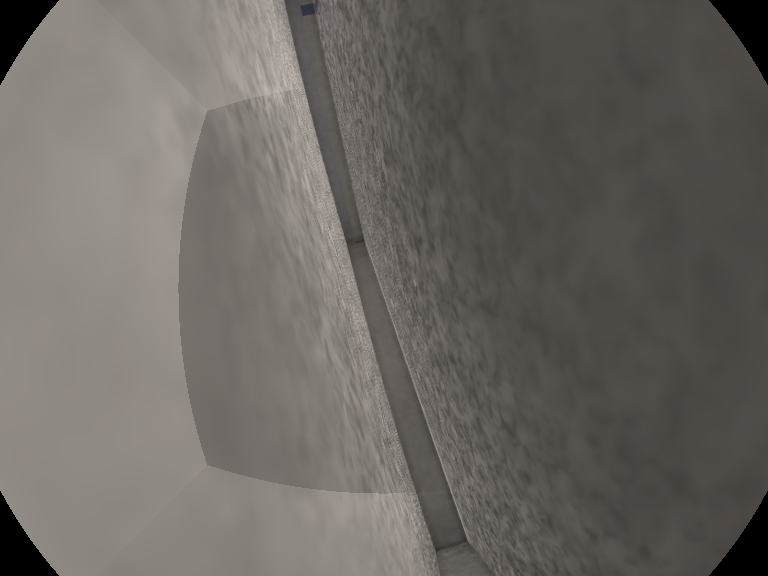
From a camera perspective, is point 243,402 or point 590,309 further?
point 590,309

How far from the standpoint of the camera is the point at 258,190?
0.564 ft

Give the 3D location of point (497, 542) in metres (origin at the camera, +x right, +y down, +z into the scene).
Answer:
(0.304, 0.681, 0.413)

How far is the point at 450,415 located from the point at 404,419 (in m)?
0.942

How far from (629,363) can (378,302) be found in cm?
206.2

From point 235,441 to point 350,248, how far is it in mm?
2640

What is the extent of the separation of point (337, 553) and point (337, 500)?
0.042 metres

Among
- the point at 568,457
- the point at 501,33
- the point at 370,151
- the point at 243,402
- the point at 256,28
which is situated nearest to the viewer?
the point at 243,402

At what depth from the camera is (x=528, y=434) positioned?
247mm

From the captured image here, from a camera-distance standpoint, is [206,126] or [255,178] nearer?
[206,126]

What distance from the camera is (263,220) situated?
0.564 feet

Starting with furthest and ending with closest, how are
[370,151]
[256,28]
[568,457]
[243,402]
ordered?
[370,151] > [256,28] > [568,457] > [243,402]

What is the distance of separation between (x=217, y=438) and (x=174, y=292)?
0.048 m

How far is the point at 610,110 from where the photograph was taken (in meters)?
0.073

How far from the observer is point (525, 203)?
0.177 meters

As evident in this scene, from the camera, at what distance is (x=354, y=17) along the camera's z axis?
1.268ft

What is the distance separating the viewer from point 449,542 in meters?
0.952

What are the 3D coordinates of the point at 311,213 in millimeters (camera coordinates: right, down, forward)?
(-134, -138, 458)

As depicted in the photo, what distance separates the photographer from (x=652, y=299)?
0.083 metres

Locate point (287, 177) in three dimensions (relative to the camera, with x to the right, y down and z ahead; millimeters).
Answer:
(-123, -141, 297)

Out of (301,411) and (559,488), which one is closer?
(301,411)

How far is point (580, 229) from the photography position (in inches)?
5.05

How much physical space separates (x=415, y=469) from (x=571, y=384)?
151.3cm
